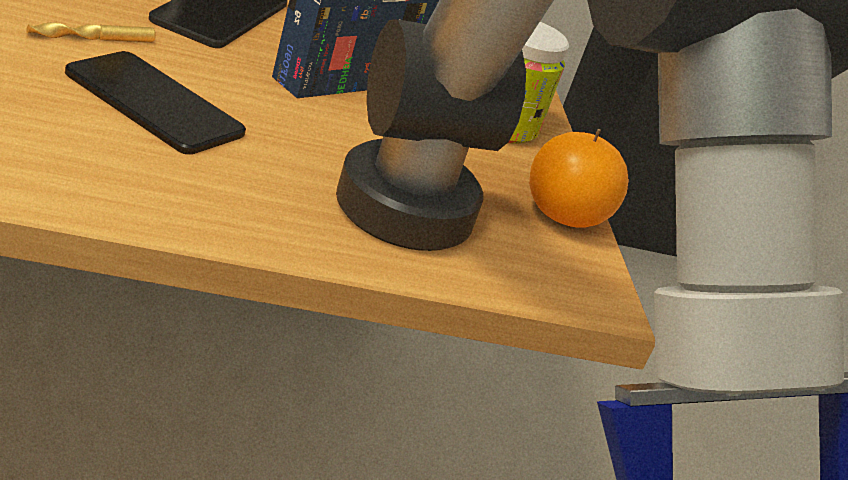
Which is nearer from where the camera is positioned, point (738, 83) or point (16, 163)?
point (738, 83)

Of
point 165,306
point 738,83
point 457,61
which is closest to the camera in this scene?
point 738,83

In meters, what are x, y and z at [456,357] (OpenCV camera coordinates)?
(0.054, 0.195, 1.821)

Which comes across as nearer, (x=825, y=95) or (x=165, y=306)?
(x=825, y=95)

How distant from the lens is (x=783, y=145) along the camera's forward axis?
39.5 cm

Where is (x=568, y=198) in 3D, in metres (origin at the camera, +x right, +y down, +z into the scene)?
(0.112, -0.032, 0.848)

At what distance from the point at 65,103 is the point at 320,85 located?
221 millimetres

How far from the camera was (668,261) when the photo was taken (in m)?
2.300

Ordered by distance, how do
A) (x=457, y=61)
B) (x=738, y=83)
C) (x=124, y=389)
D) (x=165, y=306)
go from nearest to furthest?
(x=738, y=83) → (x=457, y=61) → (x=124, y=389) → (x=165, y=306)

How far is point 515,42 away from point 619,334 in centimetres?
22.5

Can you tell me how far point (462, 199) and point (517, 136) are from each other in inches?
7.61

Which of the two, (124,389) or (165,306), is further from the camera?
(165,306)

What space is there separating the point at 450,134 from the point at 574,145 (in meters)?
0.137

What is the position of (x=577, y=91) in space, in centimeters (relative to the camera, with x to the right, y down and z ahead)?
(34.4, -33.3, 245.4)

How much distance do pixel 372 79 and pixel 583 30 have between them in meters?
2.682

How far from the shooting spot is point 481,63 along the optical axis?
0.712m

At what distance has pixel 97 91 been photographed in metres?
0.845

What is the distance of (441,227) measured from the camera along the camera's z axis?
2.574ft

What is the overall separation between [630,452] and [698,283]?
67mm

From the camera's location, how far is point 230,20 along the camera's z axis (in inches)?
40.07

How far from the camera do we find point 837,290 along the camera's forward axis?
0.404 metres

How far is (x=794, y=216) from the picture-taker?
397 mm

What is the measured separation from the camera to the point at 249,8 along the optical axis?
41.47 inches
